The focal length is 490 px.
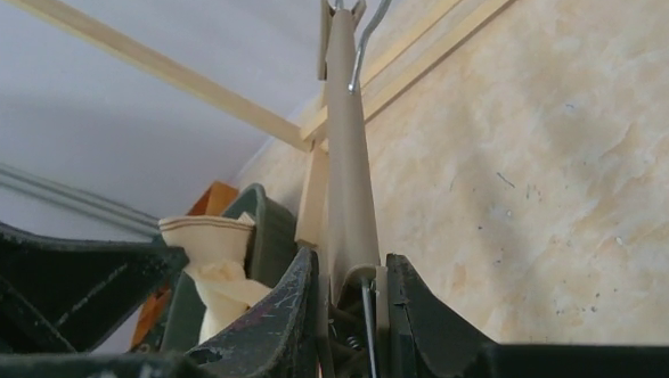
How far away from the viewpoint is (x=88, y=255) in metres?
0.270

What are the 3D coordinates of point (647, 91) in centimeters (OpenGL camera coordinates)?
(18.4, 5.7, -27.4)

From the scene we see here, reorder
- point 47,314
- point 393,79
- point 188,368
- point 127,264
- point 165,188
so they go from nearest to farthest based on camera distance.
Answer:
point 188,368 < point 47,314 < point 127,264 < point 393,79 < point 165,188

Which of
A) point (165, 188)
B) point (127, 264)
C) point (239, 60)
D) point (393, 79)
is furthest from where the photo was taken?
point (165, 188)

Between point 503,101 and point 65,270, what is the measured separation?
31.6 cm

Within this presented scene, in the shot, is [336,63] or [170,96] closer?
[336,63]

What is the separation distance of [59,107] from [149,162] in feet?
0.535

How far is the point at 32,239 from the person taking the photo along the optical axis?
0.257 meters

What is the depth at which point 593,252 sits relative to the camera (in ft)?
0.863

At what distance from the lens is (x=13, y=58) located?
2.474ft

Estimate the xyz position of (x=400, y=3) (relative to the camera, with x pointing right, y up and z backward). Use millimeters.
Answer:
(87, 240, -636)

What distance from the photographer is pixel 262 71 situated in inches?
29.63

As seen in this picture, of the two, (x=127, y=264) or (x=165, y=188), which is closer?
(x=127, y=264)

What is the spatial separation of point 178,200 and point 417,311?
0.953 m

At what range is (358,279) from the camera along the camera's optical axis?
0.134 meters

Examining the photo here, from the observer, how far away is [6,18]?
706 millimetres

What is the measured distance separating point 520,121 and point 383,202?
161 mm

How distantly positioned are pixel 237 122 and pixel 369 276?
28.75 inches

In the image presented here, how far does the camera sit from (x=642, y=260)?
0.780 ft

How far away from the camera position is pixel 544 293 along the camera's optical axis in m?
0.279

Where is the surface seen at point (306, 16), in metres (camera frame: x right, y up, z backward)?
(-0.037, 0.234, -0.677)

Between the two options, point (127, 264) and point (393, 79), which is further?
point (393, 79)

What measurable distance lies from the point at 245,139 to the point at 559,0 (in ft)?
1.936
